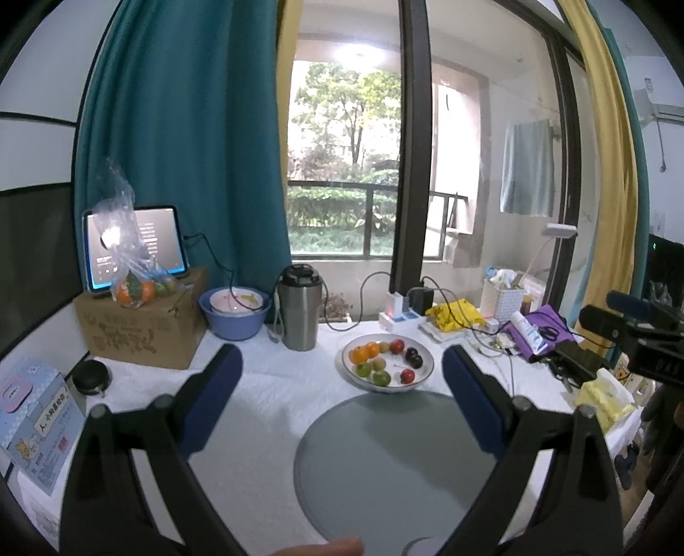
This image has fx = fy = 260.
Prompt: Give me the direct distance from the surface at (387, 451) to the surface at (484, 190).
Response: 0.906 metres

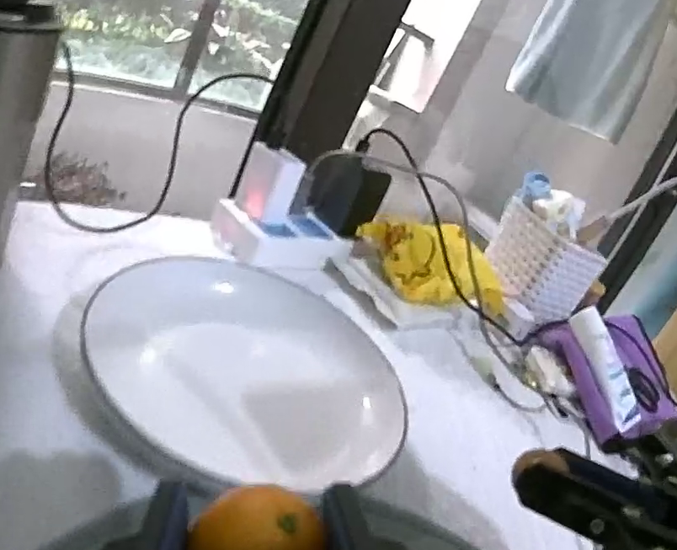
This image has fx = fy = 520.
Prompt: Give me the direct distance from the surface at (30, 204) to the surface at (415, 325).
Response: 0.321 metres

